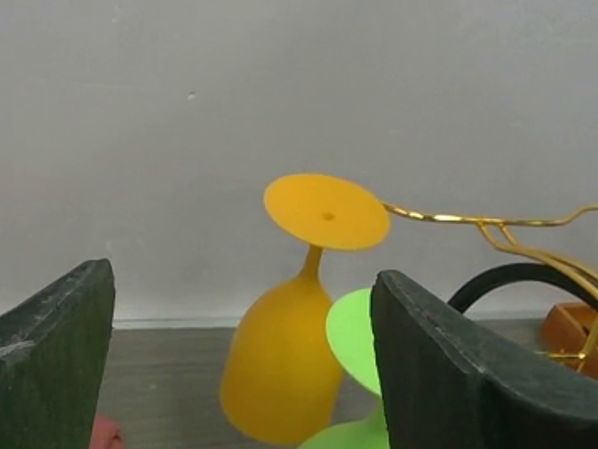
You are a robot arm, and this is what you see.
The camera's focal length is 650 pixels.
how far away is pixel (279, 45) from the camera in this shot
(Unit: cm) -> 52.0 centimeters
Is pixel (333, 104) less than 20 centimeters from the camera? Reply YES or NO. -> NO
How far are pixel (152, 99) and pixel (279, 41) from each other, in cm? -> 11.2 centimeters
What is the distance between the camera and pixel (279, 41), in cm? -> 51.8 centimeters
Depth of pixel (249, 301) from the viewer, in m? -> 0.676 meters
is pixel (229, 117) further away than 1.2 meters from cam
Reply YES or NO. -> NO
